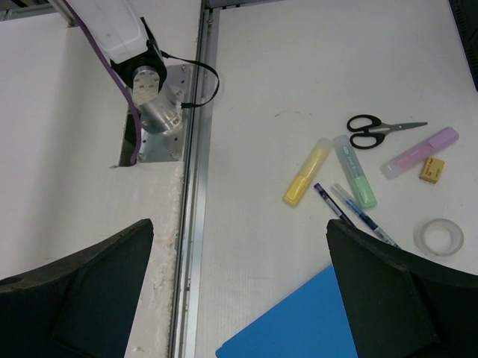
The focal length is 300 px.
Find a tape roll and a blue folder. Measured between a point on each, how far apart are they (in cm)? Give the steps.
Tape roll: pixel (444, 224), depth: about 37.9 cm
Blue folder: pixel (306, 326), depth: about 37.8 cm
Offset across the image: about 22.3 cm
Depth offset = 37.9 - 37.8 = 0.1 cm
Total distance = sqrt(offset across the image^2 + depth offset^2) = sqrt(22.3^2 + 0.1^2) = 22.3 cm
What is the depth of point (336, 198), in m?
0.430
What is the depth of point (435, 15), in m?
0.497
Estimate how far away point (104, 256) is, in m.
0.098
